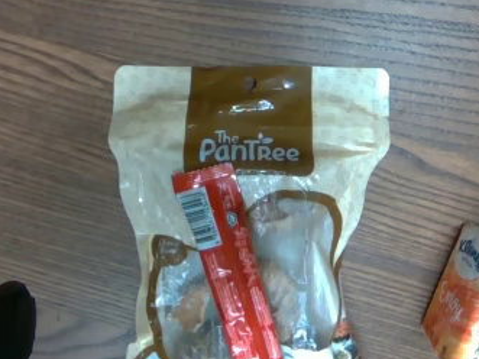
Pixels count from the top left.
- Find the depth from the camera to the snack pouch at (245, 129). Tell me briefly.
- Estimated at 0.257m.
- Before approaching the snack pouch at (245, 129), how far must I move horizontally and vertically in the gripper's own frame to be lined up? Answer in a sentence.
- It's 0.017m to the left and 0.035m down in the gripper's frame.
